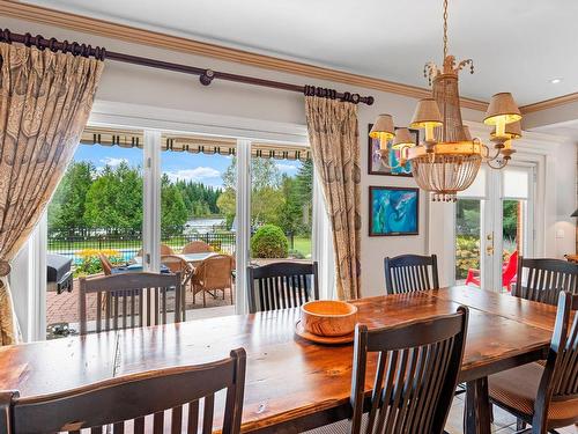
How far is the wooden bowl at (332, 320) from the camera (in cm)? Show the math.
Edges: (301, 317), (357, 317)
Actual span ≈ 25.3 cm
Apparent span = 357 − 301 = 56 px
Focal length ≈ 370 px
Distance from the camera = focal length × actual span ÷ apparent span = 370 × 25.3 ÷ 56 = 167.2 cm
